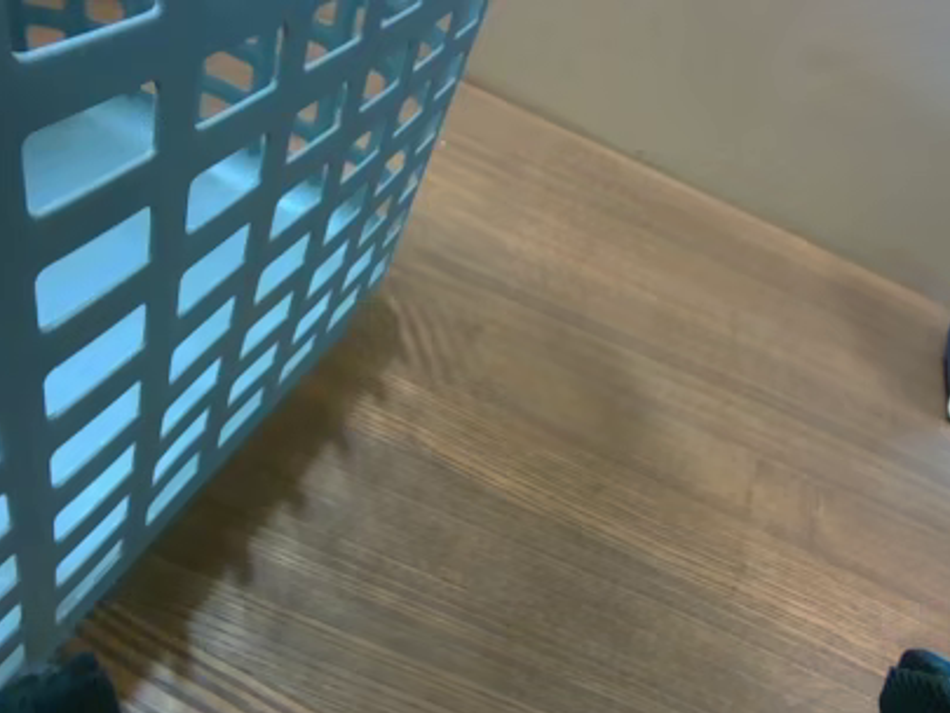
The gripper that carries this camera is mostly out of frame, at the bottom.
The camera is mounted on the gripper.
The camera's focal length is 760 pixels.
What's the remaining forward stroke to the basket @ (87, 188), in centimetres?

4.5

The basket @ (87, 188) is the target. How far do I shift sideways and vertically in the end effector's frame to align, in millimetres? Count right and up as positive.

(-62, 54)

